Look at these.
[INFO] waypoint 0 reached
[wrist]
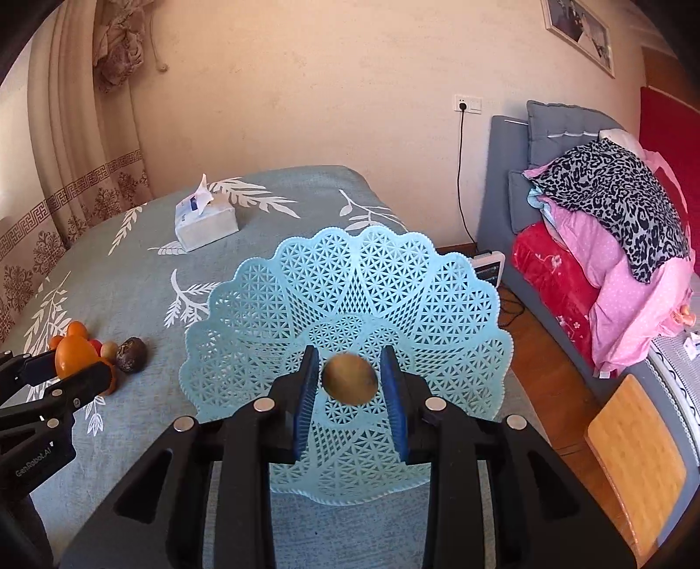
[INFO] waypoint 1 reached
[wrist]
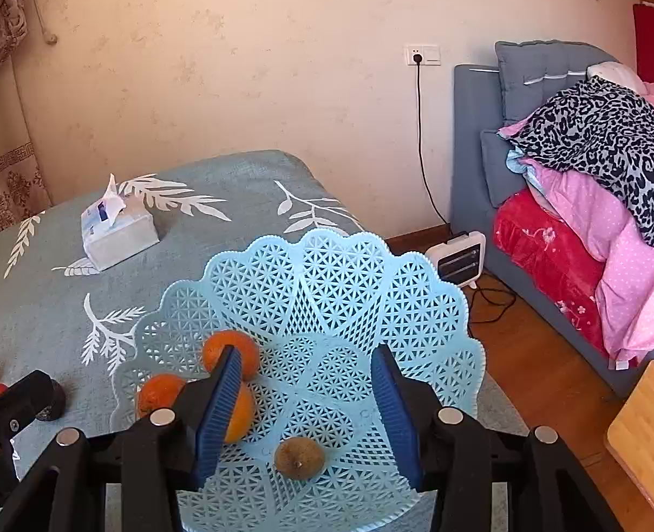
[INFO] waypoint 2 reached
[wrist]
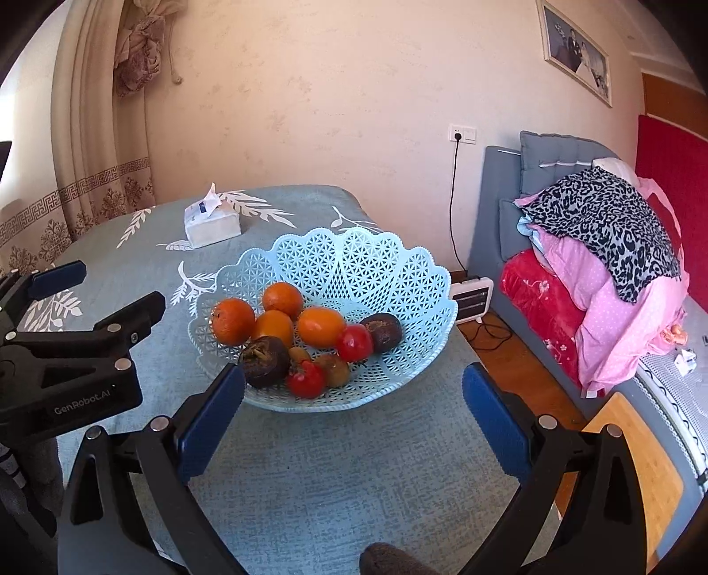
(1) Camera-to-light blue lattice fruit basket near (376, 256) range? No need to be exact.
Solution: 29 centimeters.
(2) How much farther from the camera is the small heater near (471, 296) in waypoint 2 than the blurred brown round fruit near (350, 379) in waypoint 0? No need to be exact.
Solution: 115 centimeters.
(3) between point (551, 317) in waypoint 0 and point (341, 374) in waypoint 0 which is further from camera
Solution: Point (551, 317) in waypoint 0.
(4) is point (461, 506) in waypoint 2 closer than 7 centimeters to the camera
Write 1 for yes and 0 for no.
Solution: 0
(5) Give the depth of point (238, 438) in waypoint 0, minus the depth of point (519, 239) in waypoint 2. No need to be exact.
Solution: -113 centimeters.
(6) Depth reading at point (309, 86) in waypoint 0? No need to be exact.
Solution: 87 centimeters.
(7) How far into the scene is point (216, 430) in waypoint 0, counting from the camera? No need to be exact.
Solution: 7 centimeters.
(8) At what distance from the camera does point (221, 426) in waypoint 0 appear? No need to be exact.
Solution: 7 centimeters.
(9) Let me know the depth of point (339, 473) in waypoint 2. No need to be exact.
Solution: 14 centimeters.
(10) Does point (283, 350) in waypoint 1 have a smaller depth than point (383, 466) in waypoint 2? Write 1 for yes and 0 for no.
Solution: 0
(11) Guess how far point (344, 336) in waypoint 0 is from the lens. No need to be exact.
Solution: 22 centimeters.
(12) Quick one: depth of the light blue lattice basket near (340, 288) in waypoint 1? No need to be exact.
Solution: 25 centimeters.
